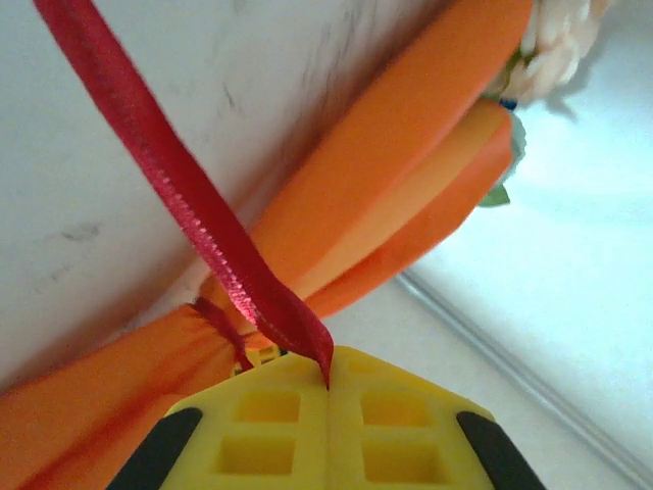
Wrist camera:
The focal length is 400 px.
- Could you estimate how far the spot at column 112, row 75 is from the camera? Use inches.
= 2.5
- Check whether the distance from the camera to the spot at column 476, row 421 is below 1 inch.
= No.
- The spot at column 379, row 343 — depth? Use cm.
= 83.7
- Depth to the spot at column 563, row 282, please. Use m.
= 0.583
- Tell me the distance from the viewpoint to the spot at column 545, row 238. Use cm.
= 55.4
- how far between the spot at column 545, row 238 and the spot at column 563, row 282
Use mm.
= 83
